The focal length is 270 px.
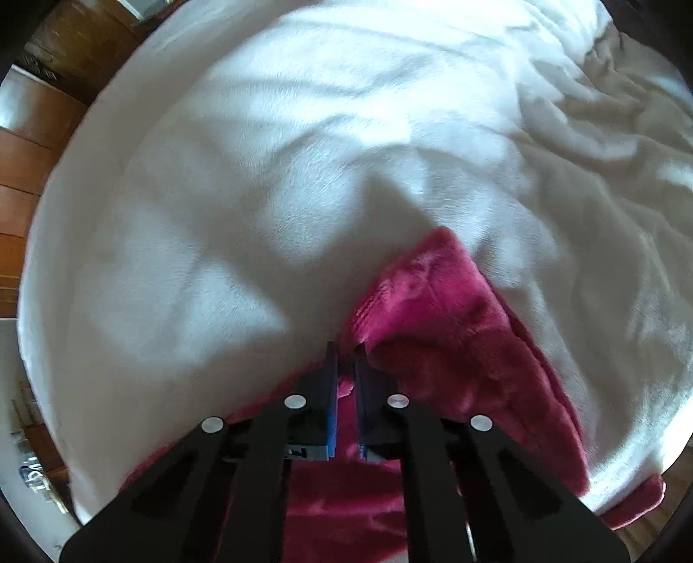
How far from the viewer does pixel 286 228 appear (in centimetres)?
12.8

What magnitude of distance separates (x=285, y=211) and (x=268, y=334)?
0.205 ft

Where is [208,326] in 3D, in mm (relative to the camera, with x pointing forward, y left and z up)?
(136, 75, -23)

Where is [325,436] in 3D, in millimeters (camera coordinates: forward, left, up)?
(68, 5, -43)

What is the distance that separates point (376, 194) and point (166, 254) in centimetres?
12.5

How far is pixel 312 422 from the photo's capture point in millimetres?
74

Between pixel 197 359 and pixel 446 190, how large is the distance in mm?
165

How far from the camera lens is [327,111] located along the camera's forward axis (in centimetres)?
12.2

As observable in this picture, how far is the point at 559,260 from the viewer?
0.367 ft

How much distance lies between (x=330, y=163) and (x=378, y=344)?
3.58 inches

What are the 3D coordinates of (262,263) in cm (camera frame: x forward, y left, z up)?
(13.1, 4.1, 1.1)

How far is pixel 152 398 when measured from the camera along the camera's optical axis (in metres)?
0.145

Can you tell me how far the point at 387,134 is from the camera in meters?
0.121

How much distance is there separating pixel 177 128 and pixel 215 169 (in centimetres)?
5.7

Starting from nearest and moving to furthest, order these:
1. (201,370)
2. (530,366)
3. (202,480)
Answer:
(202,480) < (530,366) < (201,370)

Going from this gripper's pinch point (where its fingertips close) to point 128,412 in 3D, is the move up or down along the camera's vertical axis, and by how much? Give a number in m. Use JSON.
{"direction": "down", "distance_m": 0.068}

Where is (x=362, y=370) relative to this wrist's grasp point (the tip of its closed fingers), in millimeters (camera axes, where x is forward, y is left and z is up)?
(-32, -6, 5)

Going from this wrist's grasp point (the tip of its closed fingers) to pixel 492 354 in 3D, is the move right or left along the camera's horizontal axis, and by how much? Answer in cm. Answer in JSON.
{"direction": "right", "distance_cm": 7.1}

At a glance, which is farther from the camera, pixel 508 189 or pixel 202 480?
pixel 508 189

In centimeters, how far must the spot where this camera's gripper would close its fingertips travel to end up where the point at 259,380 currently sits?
4.9

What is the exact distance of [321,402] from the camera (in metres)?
0.081

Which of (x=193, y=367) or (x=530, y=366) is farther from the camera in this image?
(x=193, y=367)

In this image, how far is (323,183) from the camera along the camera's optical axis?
0.410 ft

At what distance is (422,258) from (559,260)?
8.3 centimetres

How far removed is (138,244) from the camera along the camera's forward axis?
0.457 ft

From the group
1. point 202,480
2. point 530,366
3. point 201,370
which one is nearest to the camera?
point 202,480
